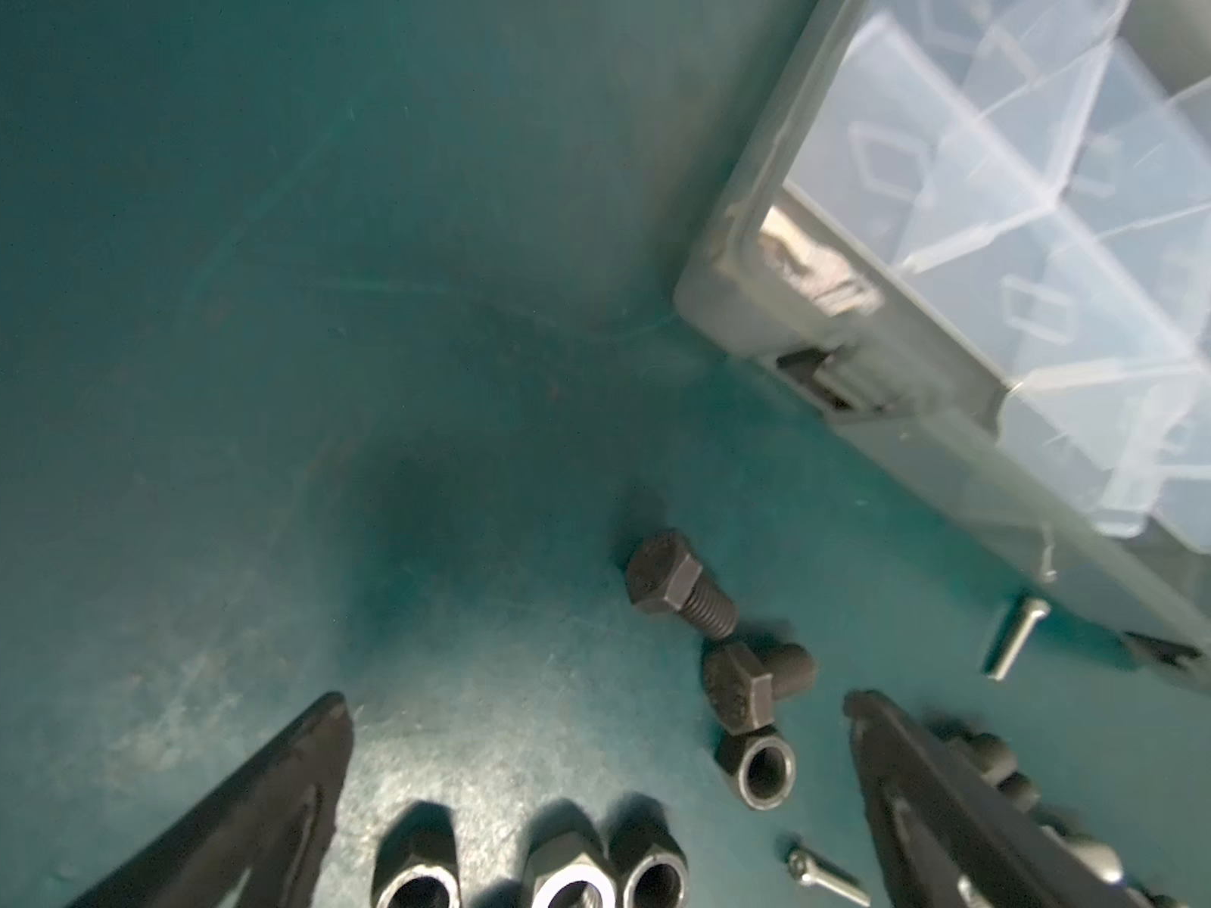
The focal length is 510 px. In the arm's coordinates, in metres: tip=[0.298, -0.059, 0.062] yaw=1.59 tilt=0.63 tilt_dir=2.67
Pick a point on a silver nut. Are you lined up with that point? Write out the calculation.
Silver nut: at (568, 878)
Where the gripper would land if lowered vertically: (529, 646)
Gap right in the image: about 0.008 m
Gap up in the image: about -0.053 m
Image right, in the arm's axes = (cos(yaw), sin(yaw)) = (cos(1.59), sin(1.59)) = (-0.019, 1.000)
Image up, in the arm's axes = (-sin(yaw), cos(yaw)) = (-1.000, -0.019)
Move = gap right * image right + gap up * image up = 0.008 * (-0.019, 1.000) + (-0.053) * (-1.000, -0.019) = (0.053, 0.009) m
Target = tip + move = (0.298, -0.059) + (0.053, 0.009) = (0.351, -0.050) m
Distance to move = sqrt(0.053^2 + 0.009^2) = 0.054 m
Lined up (within 0.02 m)? 0.054 >= 0.02, so no
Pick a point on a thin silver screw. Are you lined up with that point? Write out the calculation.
Thin silver screw: at (1032, 610)
Where the gripper would land if lowered vertically: (529, 646)
Gap right in the image: about 0.207 m
Gap up in the image: about -0.006 m (as if seen from straight overhead; perspective puts the point's pixel above the landing spot)
Image right, in the arm's axes = (cos(yaw), sin(yaw)) = (cos(1.59), sin(1.59)) = (-0.019, 1.000)
Image up, in the arm's axes = (-sin(yaw), cos(yaw)) = (-1.000, -0.019)
Move = gap right * image right + gap up * image up = 0.207 * (-0.019, 1.000) + (-0.006) * (-1.000, -0.019) = (0.002, 0.207) m
Target = tip + move = (0.298, -0.059) + (0.002, 0.207) = (0.300, 0.148) m
Distance to move = sqrt(0.002^2 + 0.207^2) = 0.207 m
Lined up (within 0.02 m)? 0.207 >= 0.02, so no
